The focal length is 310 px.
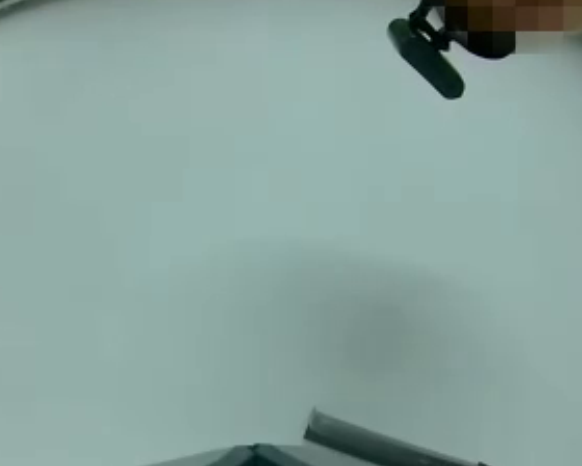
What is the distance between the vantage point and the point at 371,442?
334 mm

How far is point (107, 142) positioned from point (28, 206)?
261mm

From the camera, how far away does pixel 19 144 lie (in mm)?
748

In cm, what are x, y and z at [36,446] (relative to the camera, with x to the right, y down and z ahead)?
(-47.7, 38.9, 38.5)

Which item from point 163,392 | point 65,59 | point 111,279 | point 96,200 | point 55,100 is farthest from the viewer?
point 65,59

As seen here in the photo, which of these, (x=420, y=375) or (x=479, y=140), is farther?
(x=479, y=140)

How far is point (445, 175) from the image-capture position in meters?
0.606

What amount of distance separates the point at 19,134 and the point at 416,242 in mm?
1129

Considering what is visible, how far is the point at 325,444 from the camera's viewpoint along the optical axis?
346mm

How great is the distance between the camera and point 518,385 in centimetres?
43.1

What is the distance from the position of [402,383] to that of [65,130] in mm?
1005

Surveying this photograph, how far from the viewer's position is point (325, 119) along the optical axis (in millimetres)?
680

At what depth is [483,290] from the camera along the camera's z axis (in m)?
0.503

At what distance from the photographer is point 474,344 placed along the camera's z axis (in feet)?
1.522

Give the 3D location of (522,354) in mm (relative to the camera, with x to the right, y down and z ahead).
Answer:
(399, 187, 453)

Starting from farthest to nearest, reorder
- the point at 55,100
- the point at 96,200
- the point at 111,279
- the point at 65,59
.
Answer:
the point at 65,59 → the point at 55,100 → the point at 96,200 → the point at 111,279

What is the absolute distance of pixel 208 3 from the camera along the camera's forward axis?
981 mm

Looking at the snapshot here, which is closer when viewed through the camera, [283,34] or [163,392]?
[163,392]

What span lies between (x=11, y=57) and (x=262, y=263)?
158.8cm

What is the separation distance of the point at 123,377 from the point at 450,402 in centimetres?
54.3

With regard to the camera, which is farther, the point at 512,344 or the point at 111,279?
the point at 111,279

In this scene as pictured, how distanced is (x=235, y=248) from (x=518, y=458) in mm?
603

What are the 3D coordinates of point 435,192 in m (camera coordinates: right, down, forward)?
(0.273, -0.081, 0.589)
